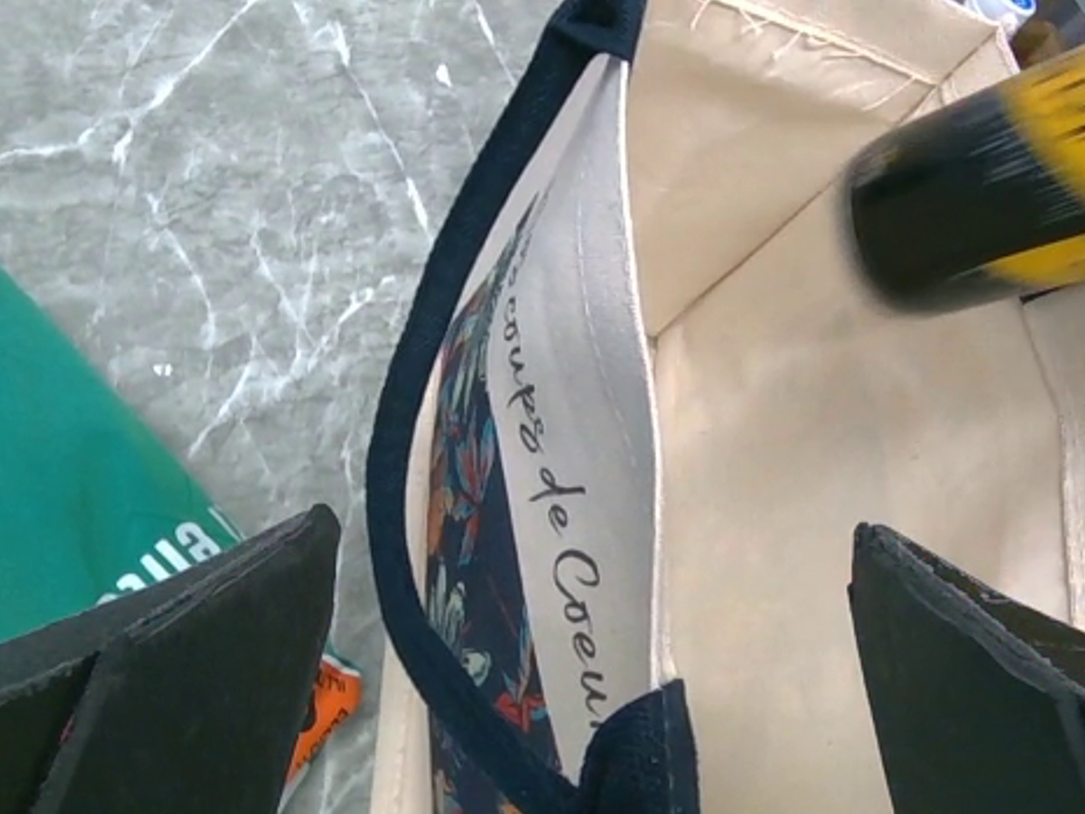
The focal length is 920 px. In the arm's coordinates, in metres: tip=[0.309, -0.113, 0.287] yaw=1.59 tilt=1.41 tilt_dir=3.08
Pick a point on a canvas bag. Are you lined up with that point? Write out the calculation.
Canvas bag: pixel (659, 185)
Going straight down, the gripper lands at: (405, 692)
Error right in the image ≈ 0.080 m
Error up in the image ≈ 0.225 m
Image right, in the arm's axes = (cos(yaw), sin(yaw)) = (cos(1.59), sin(1.59)) = (-0.019, 1.000)
Image up, in the arm's axes = (-sin(yaw), cos(yaw)) = (-1.000, -0.019)
Move = error right × image right + error up × image up = 0.080 × (-0.019, 1.000) + 0.225 × (-1.000, -0.019) = (-0.227, 0.076) m
Goal = tip + move = (0.309, -0.113) + (-0.227, 0.076) = (0.082, -0.037) m
Length of the move = √((-0.227)² + 0.076²) = 0.239 m
Lined up (within 0.02 m)? 0.239 ≥ 0.02, so no
